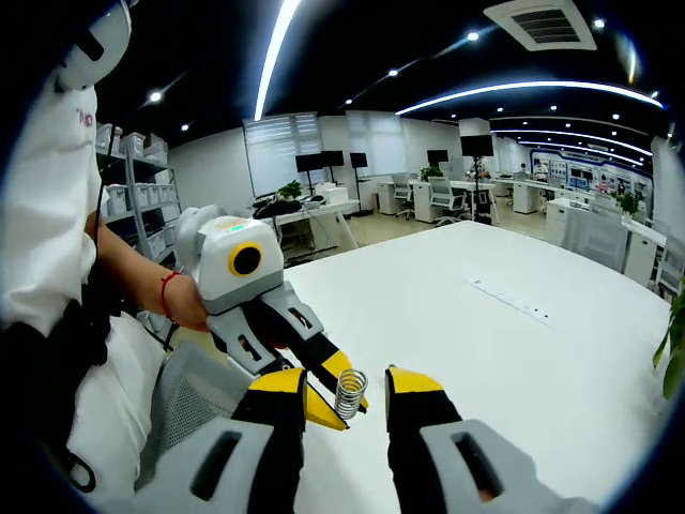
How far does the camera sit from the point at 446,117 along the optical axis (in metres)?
4.85

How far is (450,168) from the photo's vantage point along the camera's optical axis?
5.24 metres

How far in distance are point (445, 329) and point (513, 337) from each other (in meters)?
0.15

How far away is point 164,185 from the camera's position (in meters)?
2.05

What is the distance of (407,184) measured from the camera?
4171mm

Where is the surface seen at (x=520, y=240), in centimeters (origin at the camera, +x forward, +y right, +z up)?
(80.2, 79.1, 11.3)

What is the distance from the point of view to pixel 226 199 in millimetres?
3997

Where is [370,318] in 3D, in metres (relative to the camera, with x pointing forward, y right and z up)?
(0.498, 0.054, -0.121)

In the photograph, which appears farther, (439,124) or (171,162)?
(439,124)

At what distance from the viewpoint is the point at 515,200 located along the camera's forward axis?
4059 mm

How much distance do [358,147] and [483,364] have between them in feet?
17.24

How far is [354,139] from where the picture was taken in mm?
4619

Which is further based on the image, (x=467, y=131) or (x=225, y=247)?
(x=467, y=131)

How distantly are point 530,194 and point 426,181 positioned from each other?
9.127 feet

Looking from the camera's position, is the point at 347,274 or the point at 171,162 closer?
the point at 347,274

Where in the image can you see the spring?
(351, 392)

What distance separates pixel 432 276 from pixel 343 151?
475.9 cm

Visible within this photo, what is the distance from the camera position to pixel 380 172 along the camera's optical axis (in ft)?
16.62
